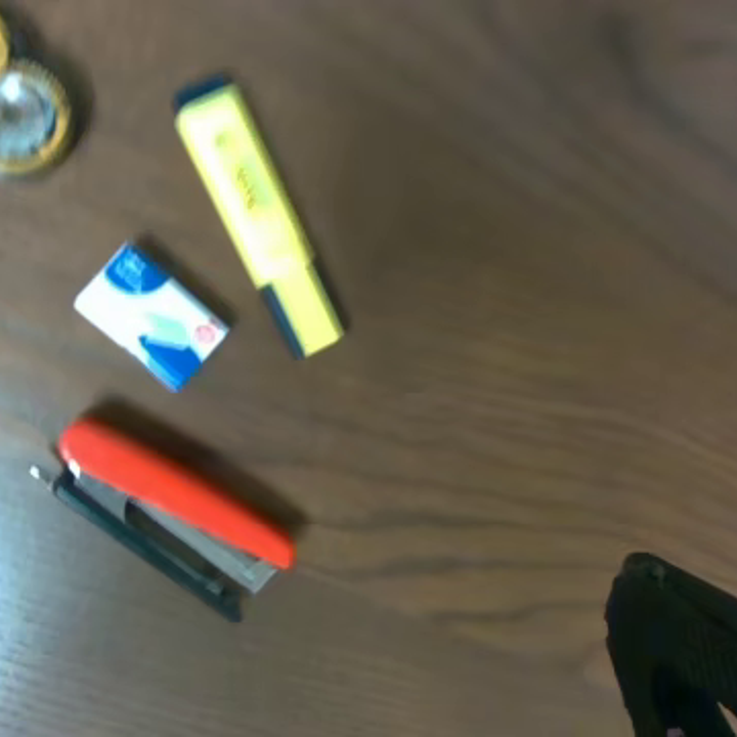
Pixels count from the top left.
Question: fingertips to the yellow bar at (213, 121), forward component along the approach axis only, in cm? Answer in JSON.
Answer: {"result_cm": 20.0}

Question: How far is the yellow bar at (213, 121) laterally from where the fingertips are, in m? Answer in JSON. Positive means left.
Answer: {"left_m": 0.028}

